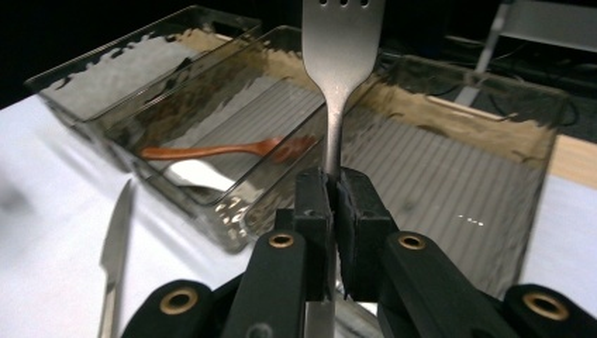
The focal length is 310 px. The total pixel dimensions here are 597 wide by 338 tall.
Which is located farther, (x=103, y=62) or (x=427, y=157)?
(x=103, y=62)

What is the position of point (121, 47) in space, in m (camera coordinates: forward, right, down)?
(0.434, -0.252, -0.174)

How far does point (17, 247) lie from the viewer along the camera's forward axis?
297 millimetres

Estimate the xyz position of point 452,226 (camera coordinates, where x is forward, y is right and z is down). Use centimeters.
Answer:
(26.9, 13.6, 5.0)

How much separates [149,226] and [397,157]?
0.263 metres

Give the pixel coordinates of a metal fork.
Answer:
(341, 48)

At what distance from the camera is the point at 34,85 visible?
1.208ft

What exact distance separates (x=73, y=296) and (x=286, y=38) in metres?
0.365

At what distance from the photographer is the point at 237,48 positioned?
0.400 metres

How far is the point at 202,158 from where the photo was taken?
1.154 ft

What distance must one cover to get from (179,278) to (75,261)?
0.104m

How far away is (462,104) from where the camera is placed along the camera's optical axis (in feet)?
1.060

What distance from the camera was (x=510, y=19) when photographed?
49.54 inches

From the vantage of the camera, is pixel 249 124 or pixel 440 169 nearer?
pixel 440 169

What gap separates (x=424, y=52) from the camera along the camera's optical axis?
1.488 metres

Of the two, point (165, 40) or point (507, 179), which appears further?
point (165, 40)

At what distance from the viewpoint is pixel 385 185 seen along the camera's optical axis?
1.005 feet

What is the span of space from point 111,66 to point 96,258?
28.5 centimetres
